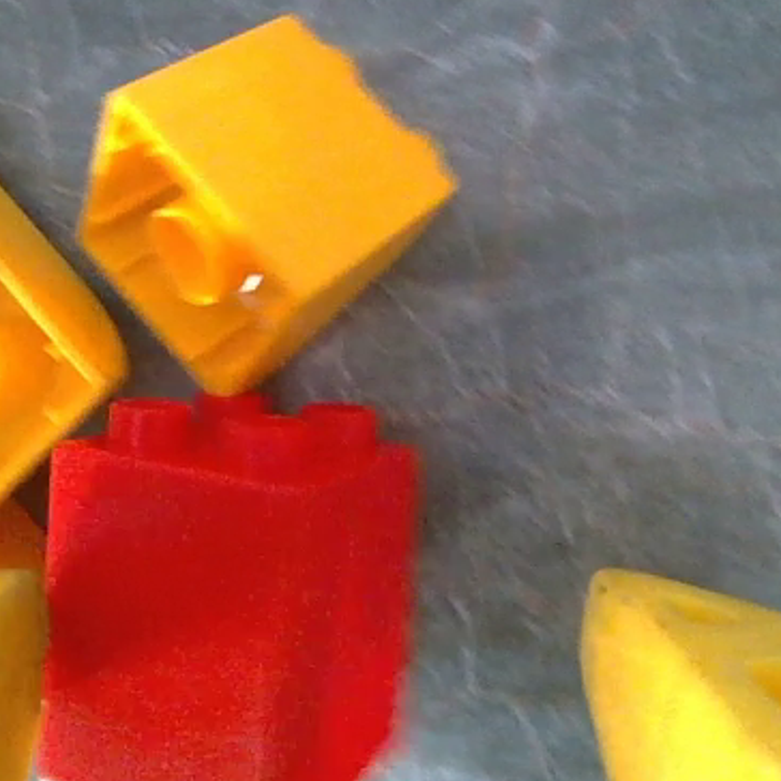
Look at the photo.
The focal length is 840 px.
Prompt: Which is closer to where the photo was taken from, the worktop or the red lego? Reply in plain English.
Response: The red lego is nearer the lens.

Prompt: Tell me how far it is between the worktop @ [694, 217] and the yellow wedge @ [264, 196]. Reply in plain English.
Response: It comes to 0.057m.

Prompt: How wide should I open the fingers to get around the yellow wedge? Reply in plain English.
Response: Probably around 0.041m.

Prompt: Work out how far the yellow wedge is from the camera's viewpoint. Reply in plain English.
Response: Approximately 0.094m.

